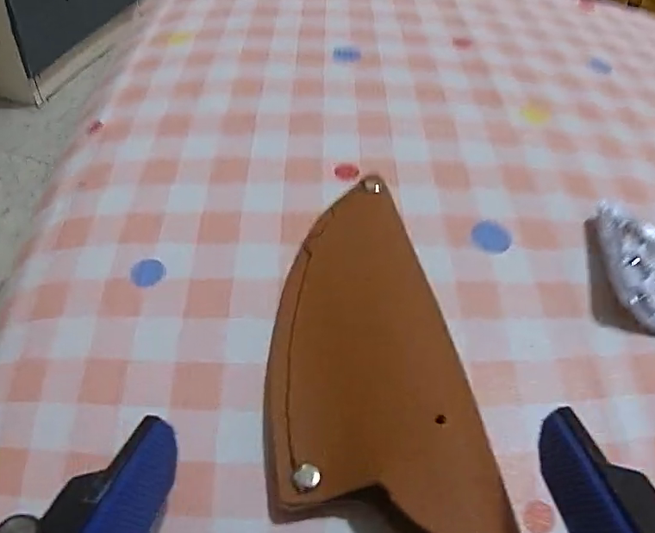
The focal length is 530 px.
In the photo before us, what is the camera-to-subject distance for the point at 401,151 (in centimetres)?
21.4

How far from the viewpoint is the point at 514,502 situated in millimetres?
126

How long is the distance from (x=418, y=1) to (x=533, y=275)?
0.748 feet

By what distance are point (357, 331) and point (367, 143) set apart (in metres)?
0.098

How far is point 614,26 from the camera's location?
333mm

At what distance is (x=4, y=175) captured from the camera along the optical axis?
0.813 m

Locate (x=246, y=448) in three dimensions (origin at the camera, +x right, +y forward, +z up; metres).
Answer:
(-0.022, 0.135, -0.048)

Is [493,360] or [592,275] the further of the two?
[592,275]

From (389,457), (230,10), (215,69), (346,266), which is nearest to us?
(389,457)

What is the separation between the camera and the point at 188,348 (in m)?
0.154

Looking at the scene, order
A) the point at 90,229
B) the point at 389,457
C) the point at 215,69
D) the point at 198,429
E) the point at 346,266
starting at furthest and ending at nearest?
the point at 215,69, the point at 90,229, the point at 346,266, the point at 198,429, the point at 389,457

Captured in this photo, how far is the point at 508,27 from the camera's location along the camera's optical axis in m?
0.304

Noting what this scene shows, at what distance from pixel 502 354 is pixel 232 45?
213 mm

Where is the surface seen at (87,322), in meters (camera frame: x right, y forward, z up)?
(-0.077, 0.158, -0.018)

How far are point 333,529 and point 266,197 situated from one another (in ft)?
0.390

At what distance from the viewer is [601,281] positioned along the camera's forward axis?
175 millimetres

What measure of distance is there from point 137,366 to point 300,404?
52 millimetres

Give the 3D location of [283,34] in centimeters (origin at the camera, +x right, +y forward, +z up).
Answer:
(-2.5, 27.6, 12.9)

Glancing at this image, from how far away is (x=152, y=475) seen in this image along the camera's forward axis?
4.06 inches

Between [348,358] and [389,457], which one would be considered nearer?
[389,457]

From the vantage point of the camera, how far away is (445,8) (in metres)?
0.313

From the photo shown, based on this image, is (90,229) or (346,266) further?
(90,229)

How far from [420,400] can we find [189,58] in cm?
21.7
